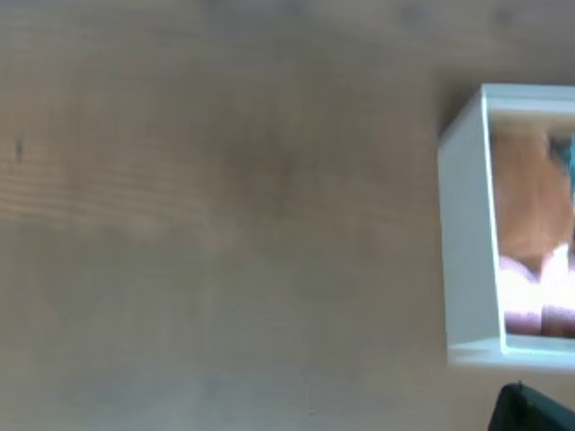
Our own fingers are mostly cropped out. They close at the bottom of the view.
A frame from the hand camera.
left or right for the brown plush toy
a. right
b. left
a
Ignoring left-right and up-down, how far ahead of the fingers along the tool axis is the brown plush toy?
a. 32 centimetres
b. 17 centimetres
a
